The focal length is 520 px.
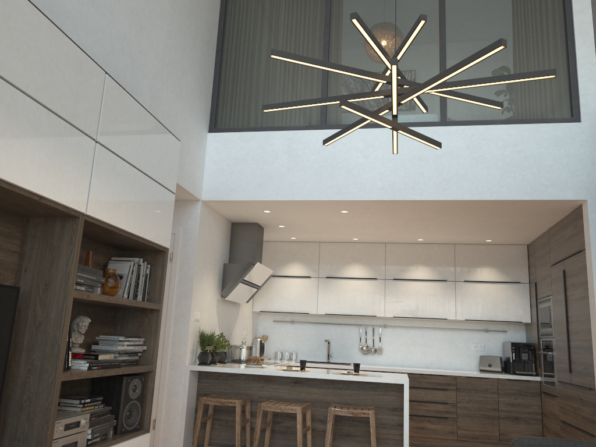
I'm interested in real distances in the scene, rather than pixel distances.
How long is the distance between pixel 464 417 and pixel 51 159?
5.21 metres

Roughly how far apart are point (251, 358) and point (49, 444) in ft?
8.74

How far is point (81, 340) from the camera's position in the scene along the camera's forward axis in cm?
293

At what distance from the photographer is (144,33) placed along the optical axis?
153 inches

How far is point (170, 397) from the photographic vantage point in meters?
4.64

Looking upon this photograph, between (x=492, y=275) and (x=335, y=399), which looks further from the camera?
(x=492, y=275)

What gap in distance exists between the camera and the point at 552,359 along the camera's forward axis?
240 inches

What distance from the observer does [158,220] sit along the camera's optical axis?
336 centimetres

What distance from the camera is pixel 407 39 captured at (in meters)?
2.01

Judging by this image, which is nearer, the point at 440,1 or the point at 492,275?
the point at 440,1

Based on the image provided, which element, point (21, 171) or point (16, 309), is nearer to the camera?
point (21, 171)

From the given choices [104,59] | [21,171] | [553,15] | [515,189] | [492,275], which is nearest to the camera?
[21,171]

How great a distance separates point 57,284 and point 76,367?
503 mm

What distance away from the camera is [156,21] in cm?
407

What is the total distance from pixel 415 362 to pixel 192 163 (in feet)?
12.6

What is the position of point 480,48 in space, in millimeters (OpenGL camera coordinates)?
(1727, 1656, -4887)

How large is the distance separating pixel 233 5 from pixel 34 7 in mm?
3609

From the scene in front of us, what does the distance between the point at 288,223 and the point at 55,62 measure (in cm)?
372

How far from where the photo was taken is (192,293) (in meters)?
4.83

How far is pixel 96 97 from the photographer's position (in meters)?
2.68

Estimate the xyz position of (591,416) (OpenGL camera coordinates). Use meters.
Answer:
(2.41, -1.59, -4.25)

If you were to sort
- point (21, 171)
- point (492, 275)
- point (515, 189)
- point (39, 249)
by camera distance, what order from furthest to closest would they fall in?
point (492, 275) → point (515, 189) → point (39, 249) → point (21, 171)

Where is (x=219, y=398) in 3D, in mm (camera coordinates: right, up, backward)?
(-684, -1532, -4507)
